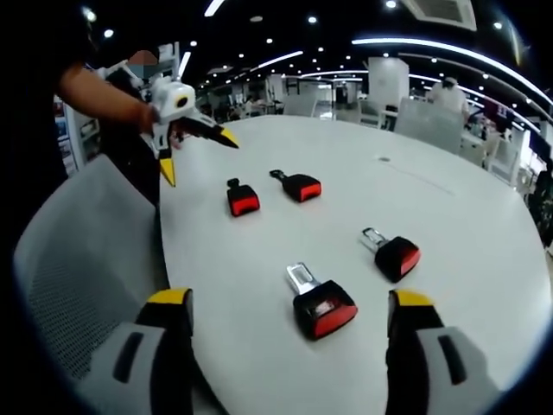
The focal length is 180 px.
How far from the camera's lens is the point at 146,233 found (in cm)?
27.6

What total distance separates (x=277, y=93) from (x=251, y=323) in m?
6.45

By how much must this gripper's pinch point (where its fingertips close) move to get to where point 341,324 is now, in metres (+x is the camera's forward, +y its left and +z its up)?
(0.016, -0.051, -0.044)

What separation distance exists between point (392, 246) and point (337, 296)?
0.10 m

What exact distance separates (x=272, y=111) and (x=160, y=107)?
17.593ft

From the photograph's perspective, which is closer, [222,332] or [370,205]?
[222,332]

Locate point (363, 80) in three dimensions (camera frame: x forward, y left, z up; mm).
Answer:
(4105, -2461, 3996)

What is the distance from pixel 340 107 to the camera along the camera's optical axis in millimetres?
4953

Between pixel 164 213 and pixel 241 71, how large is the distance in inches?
268.59

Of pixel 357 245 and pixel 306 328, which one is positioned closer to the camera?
pixel 306 328

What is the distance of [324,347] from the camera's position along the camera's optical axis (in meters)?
0.13

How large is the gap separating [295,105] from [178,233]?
172.4cm

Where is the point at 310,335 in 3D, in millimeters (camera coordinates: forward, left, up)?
(142, -26, -117)

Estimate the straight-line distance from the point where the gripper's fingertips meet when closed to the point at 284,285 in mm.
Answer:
71

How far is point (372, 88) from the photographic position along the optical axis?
3.69 m

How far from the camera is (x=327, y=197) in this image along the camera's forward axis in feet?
1.10

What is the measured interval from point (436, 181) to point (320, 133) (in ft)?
1.88

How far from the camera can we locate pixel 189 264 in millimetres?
223

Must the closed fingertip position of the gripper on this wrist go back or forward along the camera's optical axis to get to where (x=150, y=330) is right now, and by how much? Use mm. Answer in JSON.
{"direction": "back", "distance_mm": 70}

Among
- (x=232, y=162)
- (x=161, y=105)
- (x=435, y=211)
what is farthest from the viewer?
(x=232, y=162)

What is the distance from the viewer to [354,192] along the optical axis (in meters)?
0.34

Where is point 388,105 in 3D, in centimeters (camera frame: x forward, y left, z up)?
(358.1, -275.5, 276.2)

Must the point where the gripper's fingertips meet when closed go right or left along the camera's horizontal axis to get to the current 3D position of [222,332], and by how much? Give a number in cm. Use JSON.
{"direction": "left", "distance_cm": 6.4}

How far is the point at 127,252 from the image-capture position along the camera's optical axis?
19.8 cm

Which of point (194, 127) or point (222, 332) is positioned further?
point (194, 127)

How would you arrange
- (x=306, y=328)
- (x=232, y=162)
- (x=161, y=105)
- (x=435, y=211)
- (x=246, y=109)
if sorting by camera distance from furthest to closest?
1. (x=246, y=109)
2. (x=232, y=162)
3. (x=435, y=211)
4. (x=161, y=105)
5. (x=306, y=328)

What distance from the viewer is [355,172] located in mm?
423
